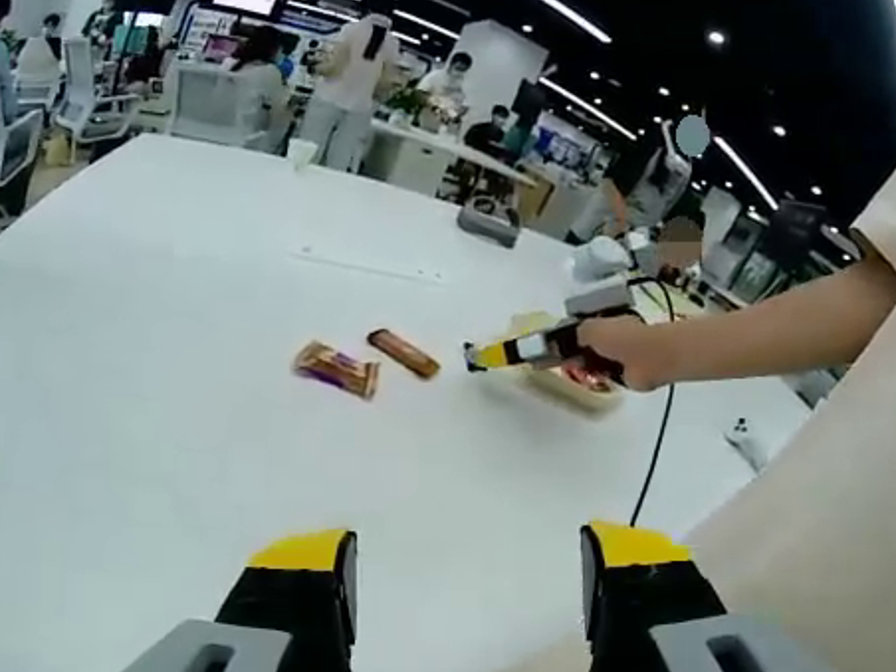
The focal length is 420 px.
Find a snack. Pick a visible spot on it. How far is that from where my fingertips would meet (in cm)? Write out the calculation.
Where the fingertips would meet: at (454, 499), depth ≈ 12.4 cm
Snack: at (324, 363), depth ≈ 41.6 cm
Forward = object depth - fingertip depth = 41.6 - 12.4 = 29.2 cm
Right of the fingertips ≈ -14.0 cm
Down from the fingertips ≈ -2.3 cm
Total distance = √(forward² + right² + down²) = √(29.2² + (-14.0)² + (-2.3)²) = 32.5 cm
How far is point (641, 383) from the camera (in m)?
0.394
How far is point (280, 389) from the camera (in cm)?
36.9
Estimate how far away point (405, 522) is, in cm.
30.5
